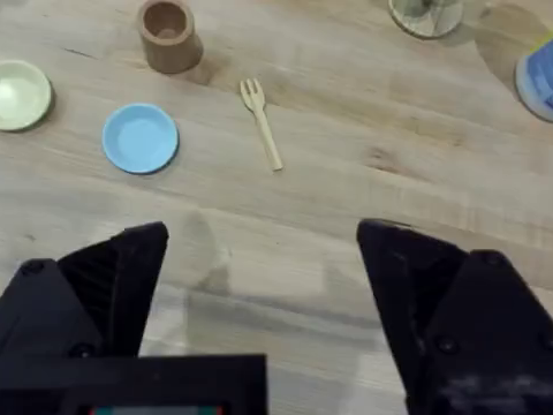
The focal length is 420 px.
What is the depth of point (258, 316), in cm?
43.7
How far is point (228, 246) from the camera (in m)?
0.449
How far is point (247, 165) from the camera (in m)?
0.471
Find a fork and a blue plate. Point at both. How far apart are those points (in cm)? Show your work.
Fork: at (251, 91), depth: about 48.5 cm
Blue plate: at (139, 131), depth: about 45.8 cm
Difference across the image: about 13.1 cm
Depth difference = 48.5 - 45.8 = 2.7 cm
Distance = sqrt(difference across the image^2 + depth difference^2) = sqrt(13.1^2 + 2.7^2) = 13.4 cm
